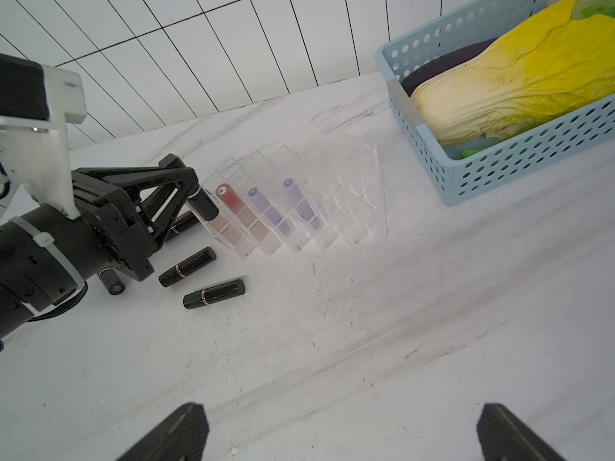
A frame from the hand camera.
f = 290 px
Camera frame question: should the TCP go up or down to point at the organizer at pixel (590, 123)? -> up
How far left or right should I steer the arm to line up with the organizer at pixel (590, 123) in inches? -> right: 9.8 in
Robot, how far forward along the approach axis is the organizer at pixel (590, 123) from your fingertips in inches? -> ~10.0 in
